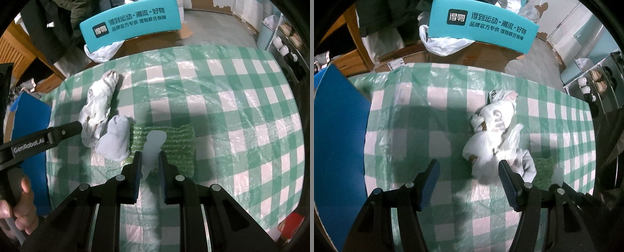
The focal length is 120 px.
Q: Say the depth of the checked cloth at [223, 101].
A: 17 centimeters
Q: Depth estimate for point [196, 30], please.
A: 72 centimeters
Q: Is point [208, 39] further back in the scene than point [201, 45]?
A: yes
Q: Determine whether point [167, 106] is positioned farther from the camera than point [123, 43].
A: no
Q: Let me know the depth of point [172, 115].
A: 19 centimeters
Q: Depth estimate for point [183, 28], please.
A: 41 centimeters
